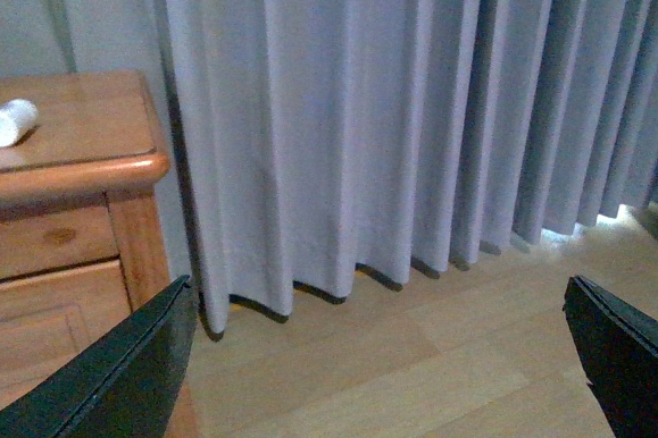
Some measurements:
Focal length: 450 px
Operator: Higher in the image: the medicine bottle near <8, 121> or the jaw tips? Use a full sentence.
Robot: In the image, the medicine bottle near <8, 121> appears higher than the jaw tips.
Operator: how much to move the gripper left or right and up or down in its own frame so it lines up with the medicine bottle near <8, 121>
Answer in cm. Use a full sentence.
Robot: To line the gripper up with the medicine bottle near <8, 121> in its own frame, it should move 28.6 cm to the left and 6.7 cm down.
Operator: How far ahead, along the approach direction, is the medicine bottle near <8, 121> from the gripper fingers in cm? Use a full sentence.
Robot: The medicine bottle near <8, 121> lies ahead of the gripper tips, along the gripper axis, by 27.5 cm.
